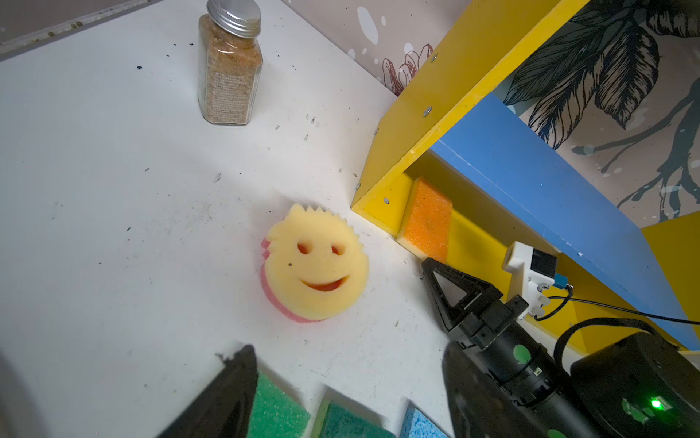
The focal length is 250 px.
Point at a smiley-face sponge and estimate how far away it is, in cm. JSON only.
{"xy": [314, 271], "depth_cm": 22.7}
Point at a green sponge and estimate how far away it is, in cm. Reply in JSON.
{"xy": [278, 417], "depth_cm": 18.2}
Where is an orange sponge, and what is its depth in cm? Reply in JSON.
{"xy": [424, 234], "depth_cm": 33.6}
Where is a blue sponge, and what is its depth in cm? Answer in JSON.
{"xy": [416, 418], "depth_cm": 24.0}
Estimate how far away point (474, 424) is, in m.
0.075
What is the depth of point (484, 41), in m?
0.203
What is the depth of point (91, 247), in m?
0.187
